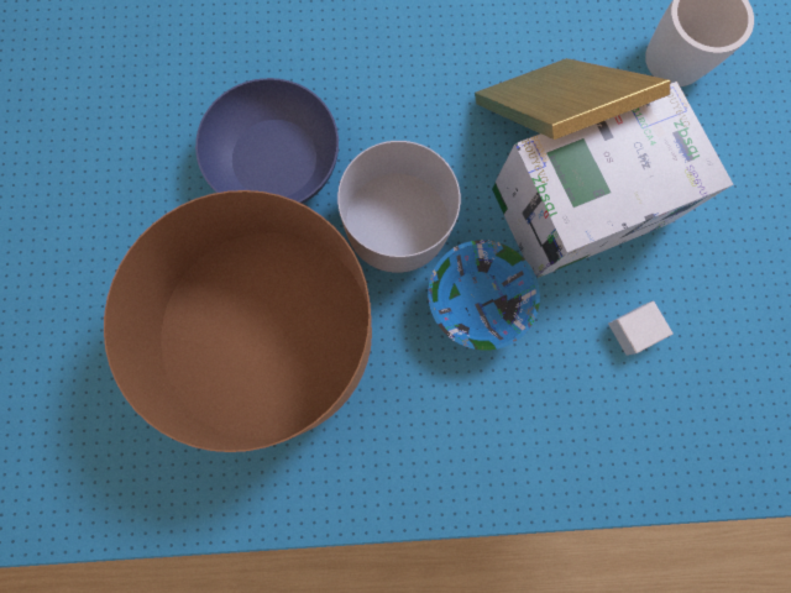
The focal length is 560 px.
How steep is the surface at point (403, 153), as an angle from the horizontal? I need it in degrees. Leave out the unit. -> 88
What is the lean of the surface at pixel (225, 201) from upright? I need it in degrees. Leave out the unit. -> 0
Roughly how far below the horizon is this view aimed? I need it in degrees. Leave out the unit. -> 79
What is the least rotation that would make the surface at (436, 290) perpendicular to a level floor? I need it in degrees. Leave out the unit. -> 35
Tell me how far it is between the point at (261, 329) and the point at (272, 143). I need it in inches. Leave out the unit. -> 7
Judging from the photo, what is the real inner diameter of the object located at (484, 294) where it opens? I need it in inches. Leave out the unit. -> 3
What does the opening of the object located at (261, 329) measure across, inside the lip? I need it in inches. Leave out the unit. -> 7
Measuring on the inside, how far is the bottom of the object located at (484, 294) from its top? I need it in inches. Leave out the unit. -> 1
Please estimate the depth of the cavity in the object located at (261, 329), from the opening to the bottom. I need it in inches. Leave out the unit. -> 4
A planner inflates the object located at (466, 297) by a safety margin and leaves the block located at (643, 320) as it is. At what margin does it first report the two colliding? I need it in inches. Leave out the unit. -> 3
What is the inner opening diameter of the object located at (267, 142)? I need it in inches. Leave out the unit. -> 5
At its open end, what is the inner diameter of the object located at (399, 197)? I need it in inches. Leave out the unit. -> 4
